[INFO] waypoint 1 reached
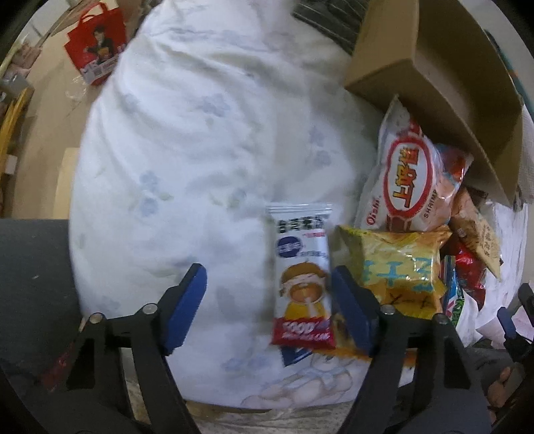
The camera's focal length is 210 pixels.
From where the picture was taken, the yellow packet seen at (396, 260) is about ten centimetres away.
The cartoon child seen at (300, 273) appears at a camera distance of twelve centimetres.
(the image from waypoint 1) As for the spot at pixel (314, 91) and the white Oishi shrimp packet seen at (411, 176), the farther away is the spot at pixel (314, 91).
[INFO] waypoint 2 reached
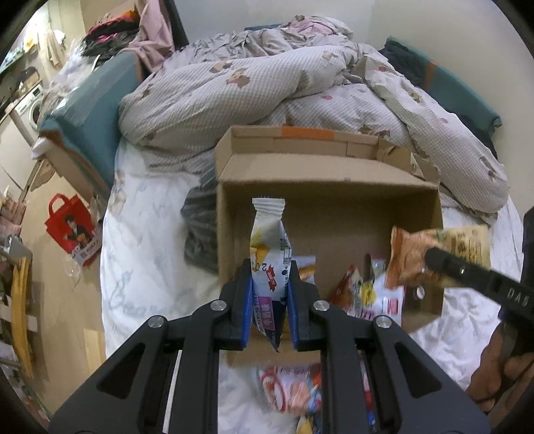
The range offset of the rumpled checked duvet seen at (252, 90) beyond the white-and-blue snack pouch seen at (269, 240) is twenty-three centimetres.
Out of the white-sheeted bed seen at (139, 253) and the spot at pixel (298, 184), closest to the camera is the spot at pixel (298, 184).
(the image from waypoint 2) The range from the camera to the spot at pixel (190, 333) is six centimetres.
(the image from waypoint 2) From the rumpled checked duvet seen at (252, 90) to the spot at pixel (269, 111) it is seven centimetres.
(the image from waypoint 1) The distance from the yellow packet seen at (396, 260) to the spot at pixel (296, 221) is seven centimetres.
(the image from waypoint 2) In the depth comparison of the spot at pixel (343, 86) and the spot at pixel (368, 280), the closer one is the spot at pixel (368, 280).
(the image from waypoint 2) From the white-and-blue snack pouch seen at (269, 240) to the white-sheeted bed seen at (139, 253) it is thirty centimetres.
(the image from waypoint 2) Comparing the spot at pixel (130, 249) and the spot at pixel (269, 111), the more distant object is the spot at pixel (269, 111).
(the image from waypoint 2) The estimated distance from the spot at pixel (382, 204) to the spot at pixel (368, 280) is twelve centimetres.
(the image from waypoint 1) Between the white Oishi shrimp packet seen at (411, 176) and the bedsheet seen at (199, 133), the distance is sixteen centimetres.
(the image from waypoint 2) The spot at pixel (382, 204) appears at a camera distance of thirty centimetres.
